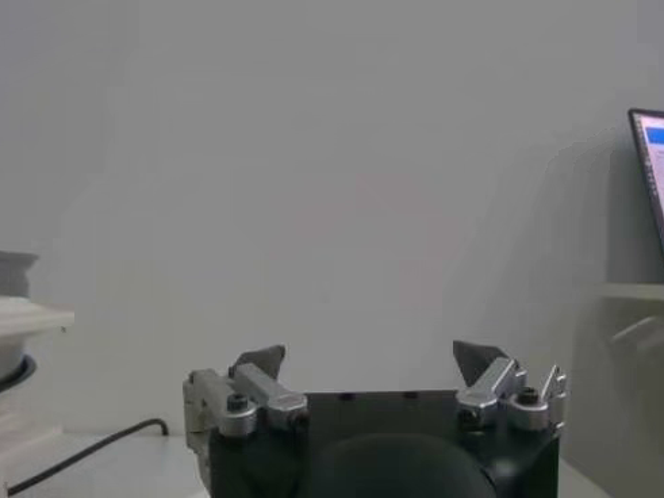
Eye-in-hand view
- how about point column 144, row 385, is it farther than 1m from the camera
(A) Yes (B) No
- (B) No
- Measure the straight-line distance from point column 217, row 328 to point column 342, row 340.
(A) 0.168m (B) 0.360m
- (A) 0.168m
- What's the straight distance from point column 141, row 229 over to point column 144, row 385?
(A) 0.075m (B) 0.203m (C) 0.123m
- (B) 0.203m
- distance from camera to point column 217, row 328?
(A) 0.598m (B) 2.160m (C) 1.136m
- (A) 0.598m
